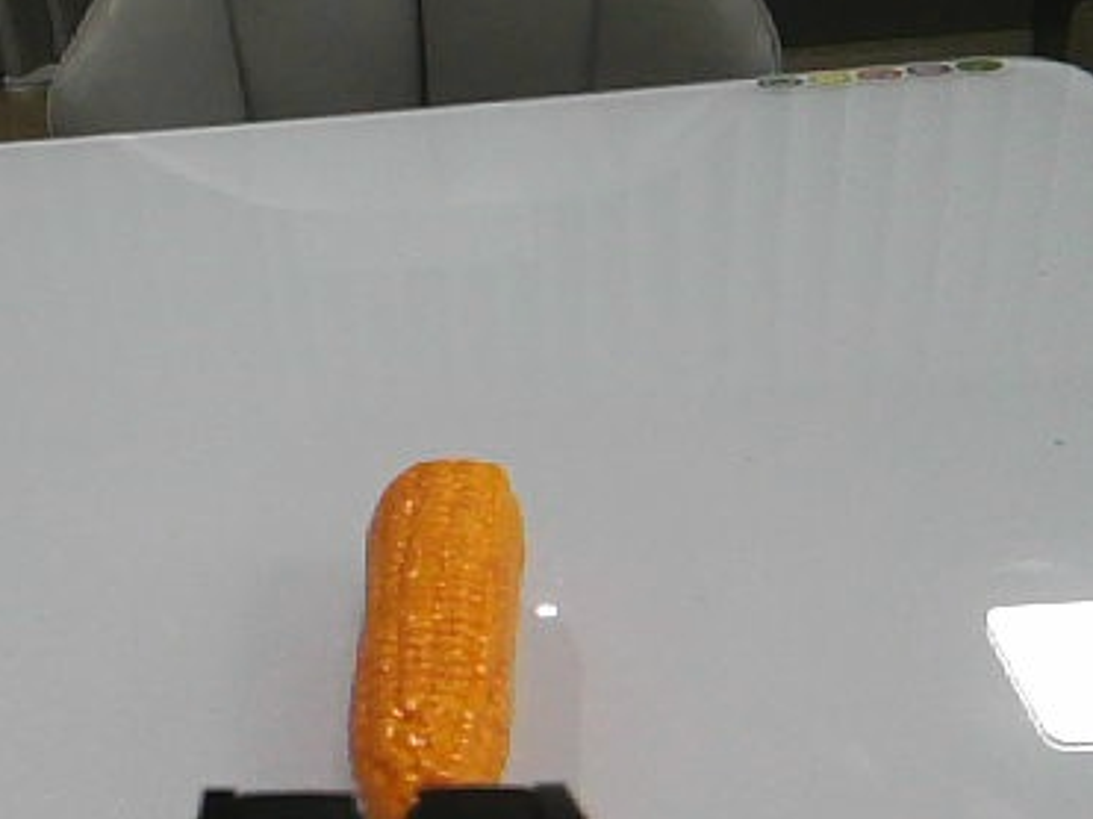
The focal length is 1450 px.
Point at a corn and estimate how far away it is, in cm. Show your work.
Position in the image: (434, 634)
Edge pixels: (356, 645), (518, 660)
Apparent size = sqrt((518 - 356)^2 + (660 - 645)^2) = 163 px
Physical size ≈ 4.0 cm
Depth = focal length * physical size / apparent size = 1450 * 4.0 / 163 = 35.6 cm
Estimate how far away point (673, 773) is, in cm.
35.9
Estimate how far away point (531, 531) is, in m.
0.46
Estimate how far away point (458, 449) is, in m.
0.51
